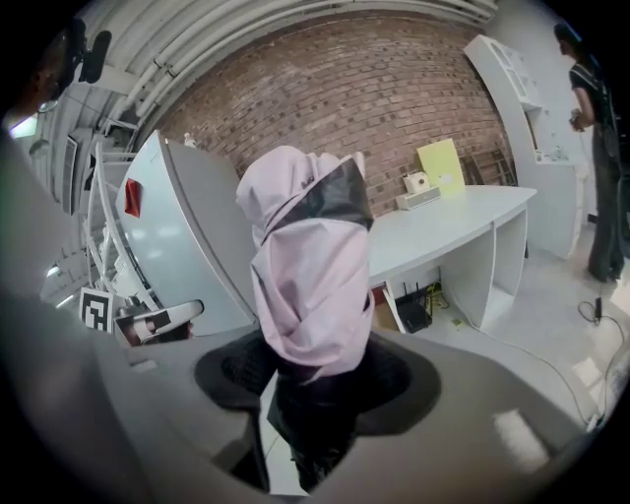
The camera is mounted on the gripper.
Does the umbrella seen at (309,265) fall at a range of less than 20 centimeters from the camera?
yes
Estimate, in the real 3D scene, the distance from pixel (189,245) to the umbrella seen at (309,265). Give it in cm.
Straight line: 54.9 centimeters.
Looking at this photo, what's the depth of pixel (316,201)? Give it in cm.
7.3 centimeters.
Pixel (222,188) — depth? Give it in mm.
I'd say 647 millimeters.
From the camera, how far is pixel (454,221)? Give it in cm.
Depth: 44.4 centimeters.
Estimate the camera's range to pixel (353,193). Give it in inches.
3.0 inches or so.
